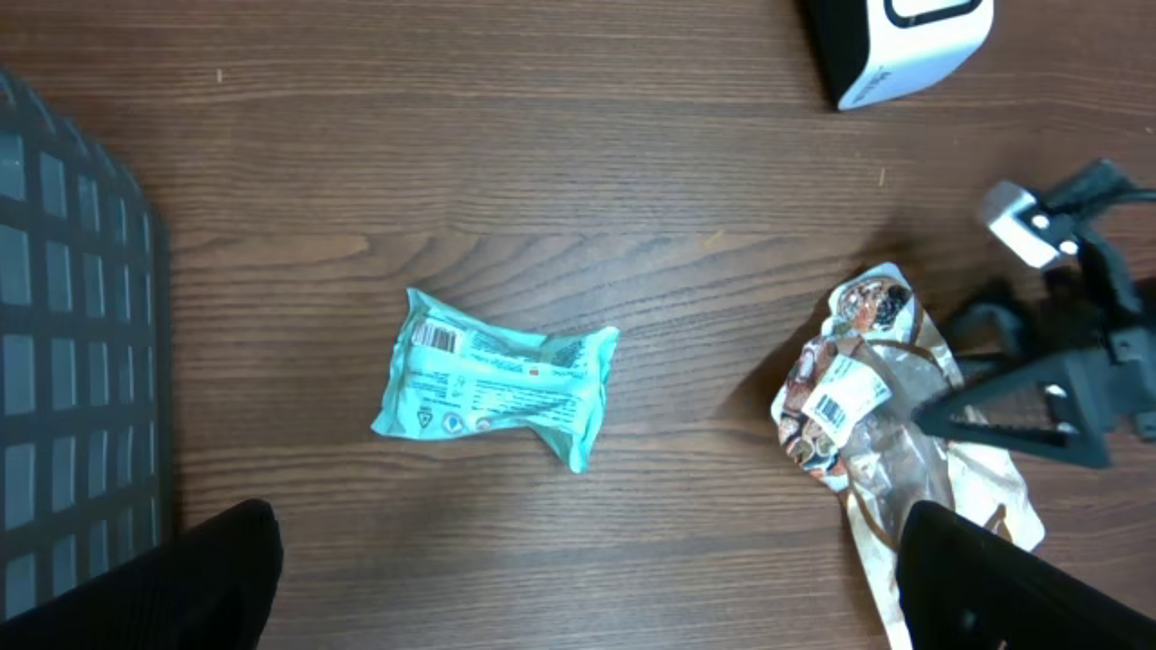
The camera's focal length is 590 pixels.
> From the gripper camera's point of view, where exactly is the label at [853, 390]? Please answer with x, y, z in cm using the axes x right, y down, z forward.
(16.2, 3.8, 34.9)
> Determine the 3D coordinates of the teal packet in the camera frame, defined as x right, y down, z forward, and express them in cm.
(-5.5, 2.9, 32.6)
